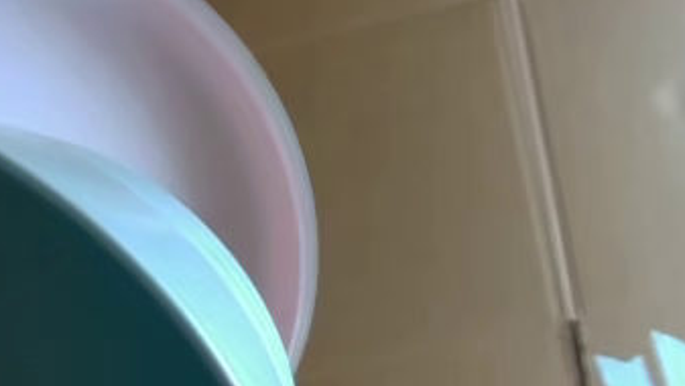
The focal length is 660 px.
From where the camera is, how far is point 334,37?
72.2 centimetres

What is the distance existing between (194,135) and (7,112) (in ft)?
0.173

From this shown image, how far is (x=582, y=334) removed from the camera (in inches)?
29.89

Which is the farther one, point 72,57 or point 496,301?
point 496,301

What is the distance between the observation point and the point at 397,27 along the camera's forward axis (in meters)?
0.722

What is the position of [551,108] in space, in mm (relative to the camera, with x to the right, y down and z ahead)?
(225, -89, 738)

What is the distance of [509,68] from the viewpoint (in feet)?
2.400

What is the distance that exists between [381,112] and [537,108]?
169 mm

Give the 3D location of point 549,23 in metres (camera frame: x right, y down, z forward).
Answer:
(0.218, -0.178, 0.730)

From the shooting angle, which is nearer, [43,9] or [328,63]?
[43,9]

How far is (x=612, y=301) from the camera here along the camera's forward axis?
758mm

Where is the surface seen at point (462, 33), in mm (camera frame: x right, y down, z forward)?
(126, -167, 726)

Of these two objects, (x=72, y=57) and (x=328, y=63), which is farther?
(x=328, y=63)

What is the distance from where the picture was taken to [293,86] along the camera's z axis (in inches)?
28.58

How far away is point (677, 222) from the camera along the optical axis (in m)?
0.756

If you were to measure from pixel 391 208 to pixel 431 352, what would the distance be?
17.3 centimetres

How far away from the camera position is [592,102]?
2.429 feet

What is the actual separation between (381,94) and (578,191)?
0.797ft

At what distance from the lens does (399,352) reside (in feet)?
2.459

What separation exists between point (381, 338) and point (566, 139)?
11.77 inches

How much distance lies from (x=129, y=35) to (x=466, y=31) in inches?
23.14
